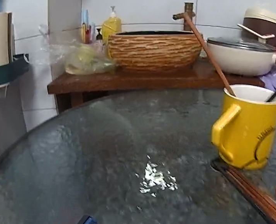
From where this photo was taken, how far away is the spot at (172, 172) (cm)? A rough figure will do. 31 cm
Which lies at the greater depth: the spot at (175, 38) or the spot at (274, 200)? the spot at (175, 38)
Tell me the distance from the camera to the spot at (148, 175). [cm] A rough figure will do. 31 cm
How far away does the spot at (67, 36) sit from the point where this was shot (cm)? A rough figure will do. 101 cm
